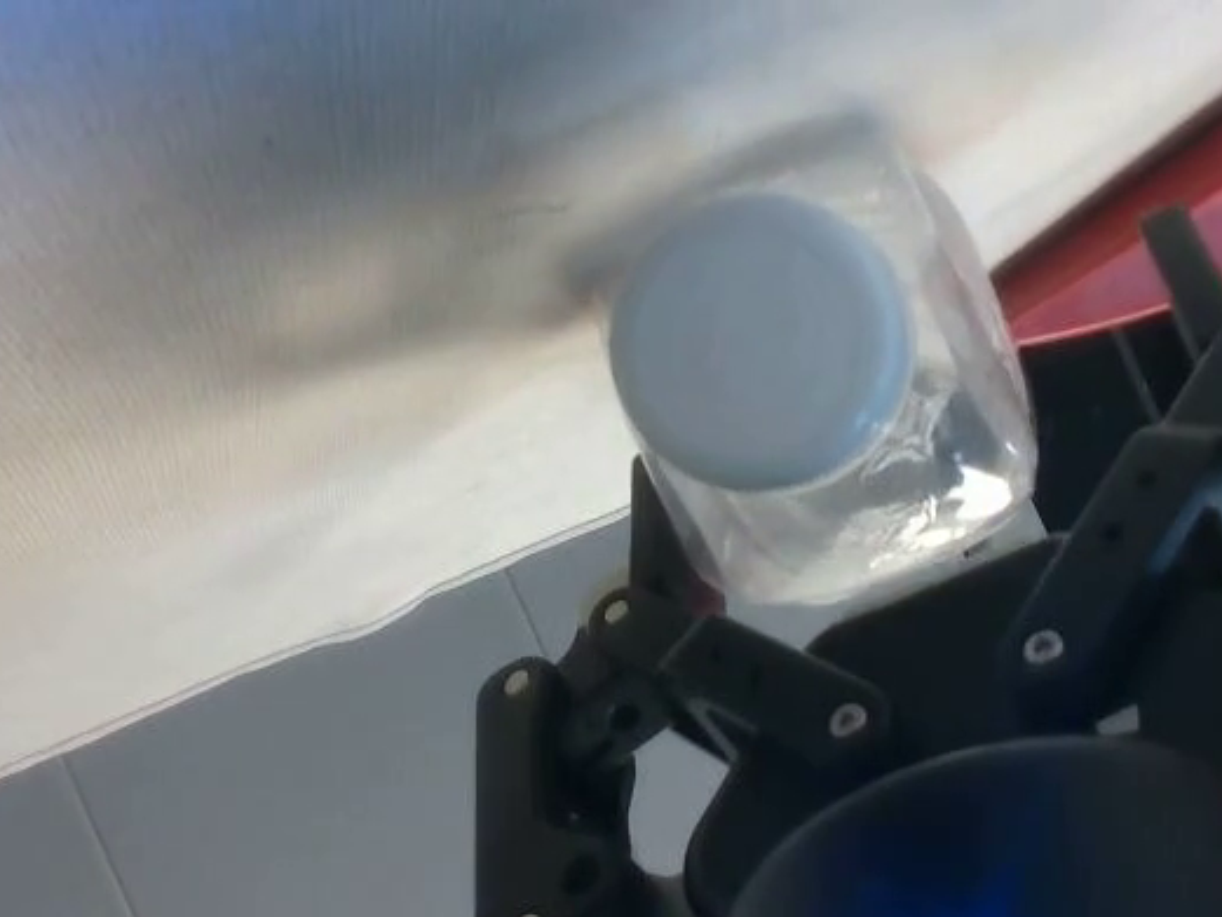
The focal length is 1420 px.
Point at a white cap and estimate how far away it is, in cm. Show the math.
Pixel: (768, 404)
Opposite edges: (761, 195), (761, 488)
Size in the image = 488 - 195 = 293 px
Physical size ≈ 3.5 cm
Depth = focal length × physical size / size in the image = 1420 × 3.5 / 293 = 17.0 cm
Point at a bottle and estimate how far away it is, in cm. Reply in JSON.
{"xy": [815, 374], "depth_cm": 16.8}
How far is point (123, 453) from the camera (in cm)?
21.3
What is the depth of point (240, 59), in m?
0.114
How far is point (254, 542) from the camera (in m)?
0.335
